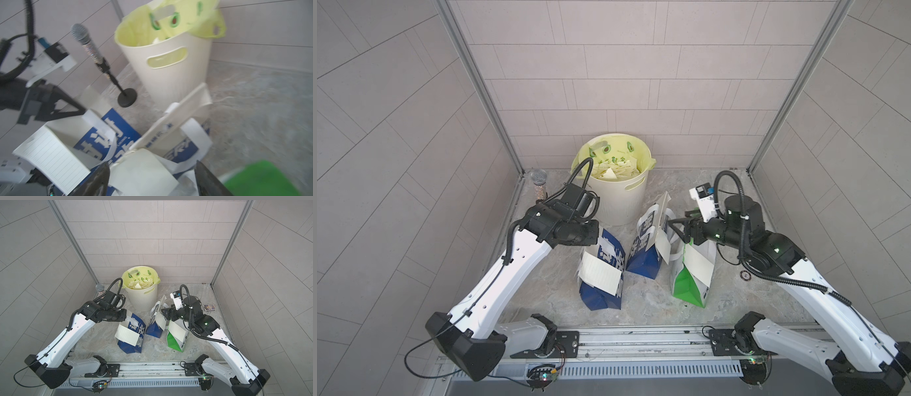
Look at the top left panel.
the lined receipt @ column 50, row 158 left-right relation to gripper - left
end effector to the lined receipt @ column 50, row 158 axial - 107 mm
